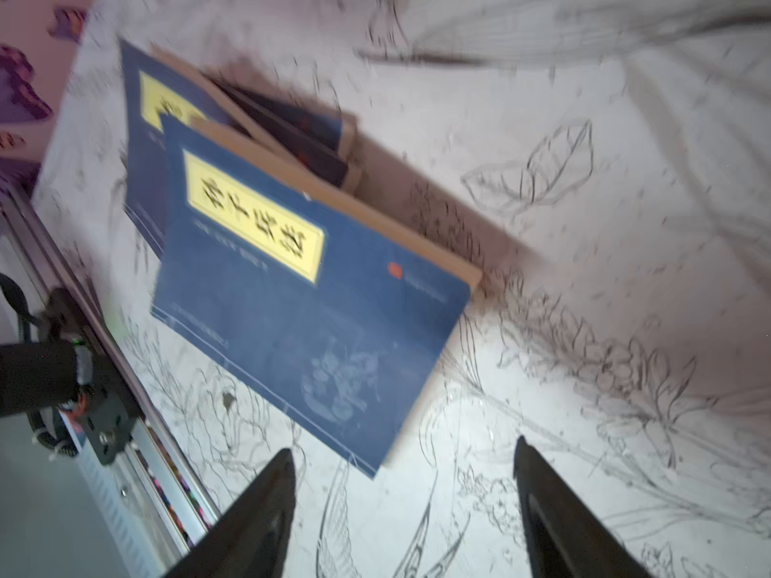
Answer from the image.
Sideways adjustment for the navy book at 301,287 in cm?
5.4 centimeters left
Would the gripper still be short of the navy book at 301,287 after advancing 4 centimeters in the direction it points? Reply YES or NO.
YES
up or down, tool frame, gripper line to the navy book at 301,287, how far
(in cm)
0.4 centimeters up
